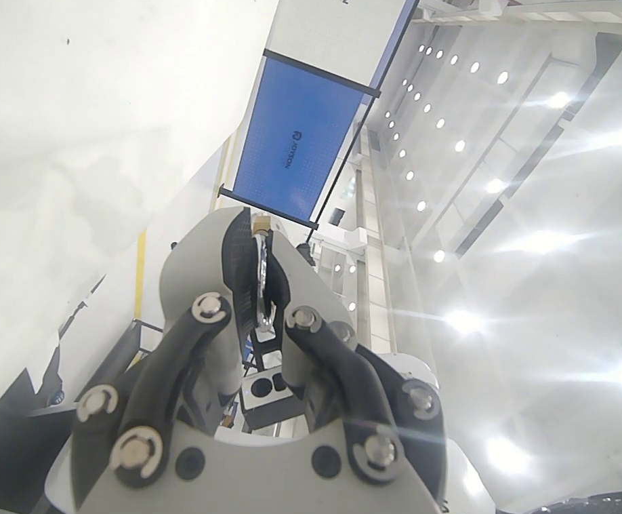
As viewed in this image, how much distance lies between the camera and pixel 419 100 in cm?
764.7

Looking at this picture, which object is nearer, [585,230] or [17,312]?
[17,312]

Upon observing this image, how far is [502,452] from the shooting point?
12.985 feet

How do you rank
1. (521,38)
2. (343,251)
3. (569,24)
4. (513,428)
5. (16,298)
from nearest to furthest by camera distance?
(16,298) < (513,428) < (569,24) < (521,38) < (343,251)

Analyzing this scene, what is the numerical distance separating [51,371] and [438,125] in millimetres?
7640

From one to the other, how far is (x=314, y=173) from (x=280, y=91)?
852 millimetres

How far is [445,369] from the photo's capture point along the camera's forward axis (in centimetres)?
506.4

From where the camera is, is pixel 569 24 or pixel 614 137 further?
pixel 569 24

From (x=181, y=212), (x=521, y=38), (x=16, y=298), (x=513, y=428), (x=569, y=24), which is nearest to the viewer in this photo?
(x=16, y=298)

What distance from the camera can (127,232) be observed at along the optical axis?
31.4cm

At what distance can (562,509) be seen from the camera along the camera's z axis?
489mm

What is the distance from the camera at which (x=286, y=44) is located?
270.0cm

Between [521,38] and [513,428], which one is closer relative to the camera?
[513,428]

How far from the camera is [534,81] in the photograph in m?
4.879

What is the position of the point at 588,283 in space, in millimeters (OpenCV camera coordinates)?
(2884, 272, 3592)

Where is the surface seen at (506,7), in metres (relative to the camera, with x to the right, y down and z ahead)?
(3.159, -3.992, 5.120)

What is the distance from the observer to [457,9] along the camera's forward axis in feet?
18.066

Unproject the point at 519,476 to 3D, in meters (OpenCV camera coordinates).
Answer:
(2.245, 2.362, 3.689)

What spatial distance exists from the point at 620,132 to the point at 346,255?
189.92 inches

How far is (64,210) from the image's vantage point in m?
0.195

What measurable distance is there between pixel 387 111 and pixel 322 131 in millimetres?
5972

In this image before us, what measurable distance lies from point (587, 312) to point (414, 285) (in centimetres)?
286.1

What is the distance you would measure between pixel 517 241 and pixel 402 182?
3440 millimetres
